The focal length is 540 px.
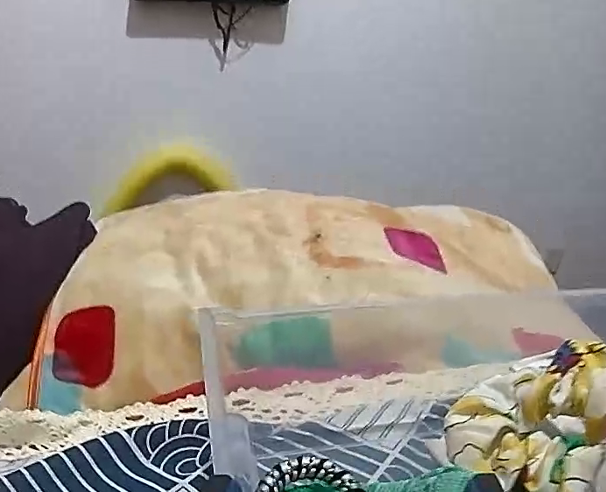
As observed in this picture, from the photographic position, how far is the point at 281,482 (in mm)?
142

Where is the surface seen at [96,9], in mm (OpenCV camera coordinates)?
(-552, -653, 1275)

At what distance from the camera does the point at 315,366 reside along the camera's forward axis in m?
0.250

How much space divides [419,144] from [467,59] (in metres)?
0.306

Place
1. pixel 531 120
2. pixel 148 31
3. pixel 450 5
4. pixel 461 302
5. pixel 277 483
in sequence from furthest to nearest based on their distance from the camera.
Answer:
pixel 531 120
pixel 450 5
pixel 148 31
pixel 461 302
pixel 277 483

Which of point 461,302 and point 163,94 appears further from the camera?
point 163,94

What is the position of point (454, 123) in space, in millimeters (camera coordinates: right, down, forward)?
(452, -389, 1582)

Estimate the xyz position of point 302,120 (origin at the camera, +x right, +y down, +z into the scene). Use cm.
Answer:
(-0.6, -35.8, 150.4)

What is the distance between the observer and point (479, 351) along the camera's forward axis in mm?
265

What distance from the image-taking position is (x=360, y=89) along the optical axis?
58.94 inches

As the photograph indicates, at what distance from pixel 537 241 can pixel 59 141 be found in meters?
1.580

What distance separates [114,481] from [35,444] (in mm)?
67

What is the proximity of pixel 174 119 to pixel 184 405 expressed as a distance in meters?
1.256

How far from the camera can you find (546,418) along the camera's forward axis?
16.6cm

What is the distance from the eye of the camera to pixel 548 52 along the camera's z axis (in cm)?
154.0

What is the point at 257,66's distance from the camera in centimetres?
142.3

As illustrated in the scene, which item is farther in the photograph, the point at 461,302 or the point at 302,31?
the point at 302,31

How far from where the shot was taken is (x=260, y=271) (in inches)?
25.41

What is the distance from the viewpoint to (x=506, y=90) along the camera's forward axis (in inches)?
61.77

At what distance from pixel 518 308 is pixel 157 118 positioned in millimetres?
1324

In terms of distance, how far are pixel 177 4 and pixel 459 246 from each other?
3.320 ft

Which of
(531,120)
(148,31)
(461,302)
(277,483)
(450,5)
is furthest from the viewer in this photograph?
(531,120)

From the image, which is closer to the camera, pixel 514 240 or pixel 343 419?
pixel 343 419
